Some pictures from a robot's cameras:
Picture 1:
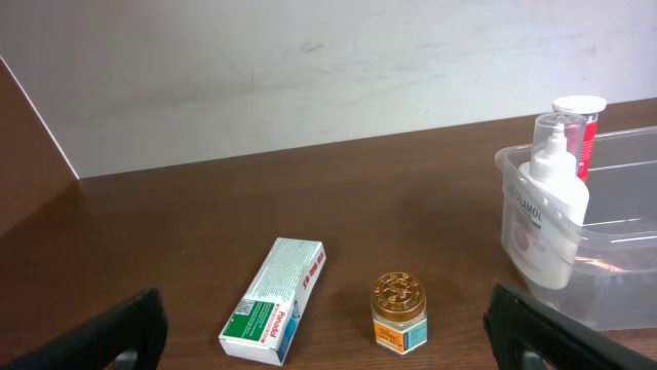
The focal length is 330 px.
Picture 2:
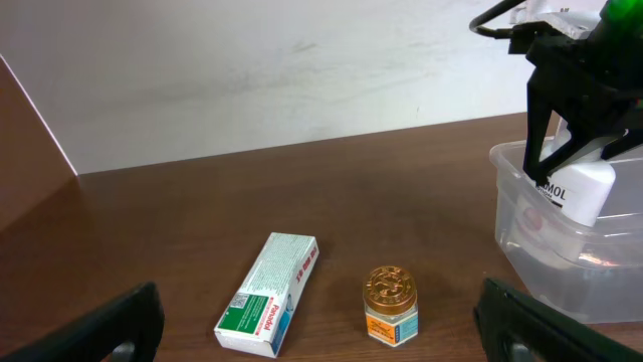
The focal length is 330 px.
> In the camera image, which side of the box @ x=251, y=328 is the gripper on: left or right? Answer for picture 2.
Right
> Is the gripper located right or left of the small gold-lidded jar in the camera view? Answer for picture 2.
Left
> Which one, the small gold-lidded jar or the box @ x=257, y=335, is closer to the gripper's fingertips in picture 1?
The small gold-lidded jar
